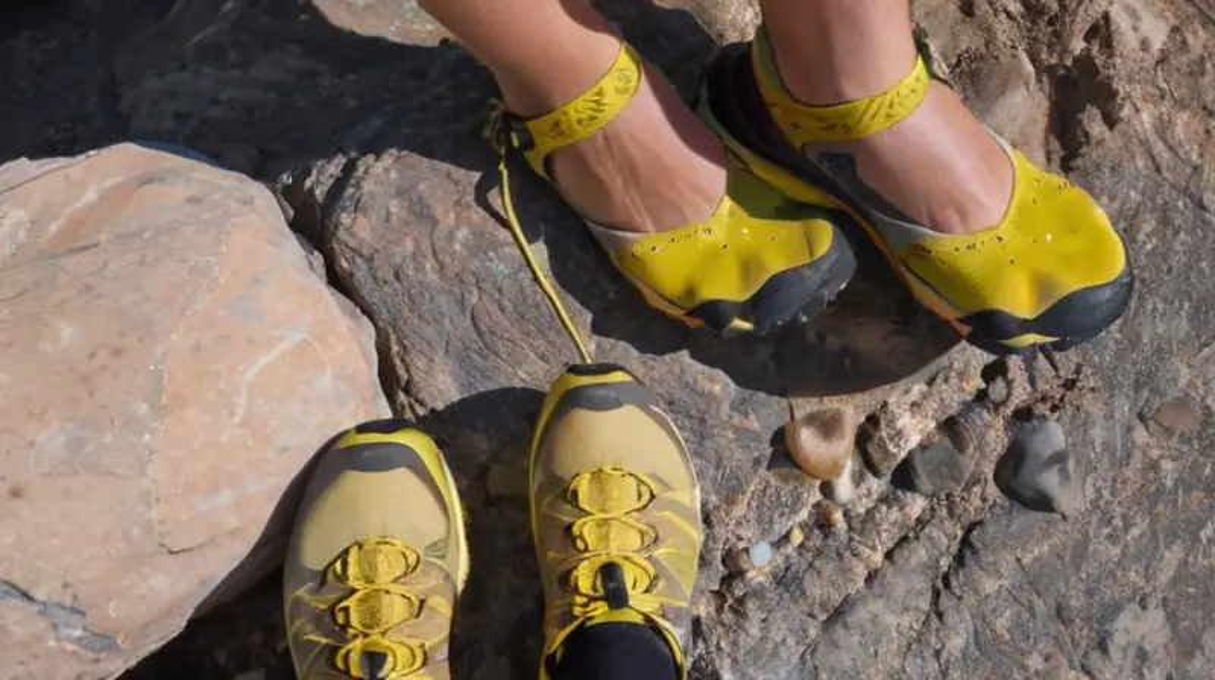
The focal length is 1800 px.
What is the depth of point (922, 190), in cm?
93.1
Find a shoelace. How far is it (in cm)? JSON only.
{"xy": [515, 229], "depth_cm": 101.2}
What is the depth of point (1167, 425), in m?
1.024
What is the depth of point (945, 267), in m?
0.947
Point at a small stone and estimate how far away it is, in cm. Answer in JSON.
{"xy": [1036, 468], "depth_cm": 101.4}
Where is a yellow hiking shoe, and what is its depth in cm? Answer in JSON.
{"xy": [942, 270], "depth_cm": 94.9}
